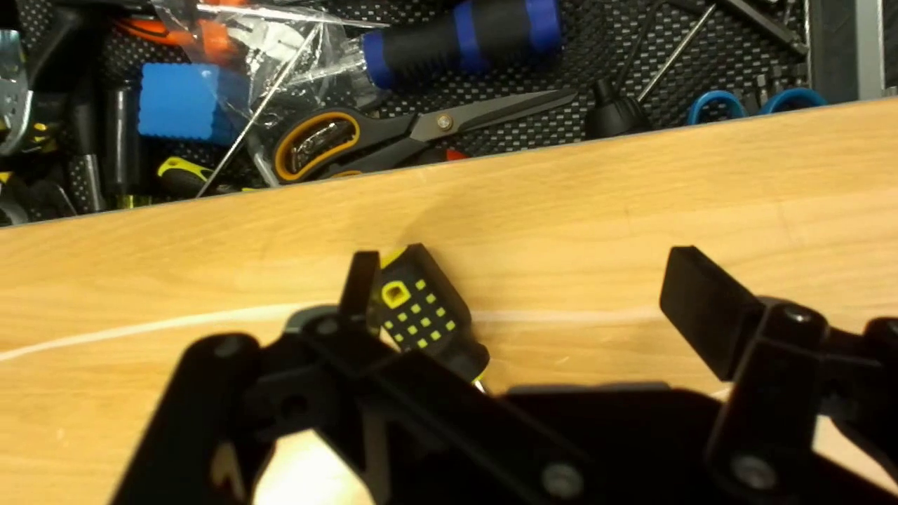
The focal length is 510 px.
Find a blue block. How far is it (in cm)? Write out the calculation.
Location: (185, 88)
Edges: (140, 97), (245, 107)
Span in pixels = √((245 − 140)² + (107 − 97)²) = 105 px
True span ≈ 6.9 cm
Depth = focal length × true span ÷ span in pixels = 510 × 6.9 ÷ 105 = 33.5 cm
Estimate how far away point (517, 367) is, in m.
0.218
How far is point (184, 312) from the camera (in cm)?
23.9
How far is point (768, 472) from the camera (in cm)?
7.0
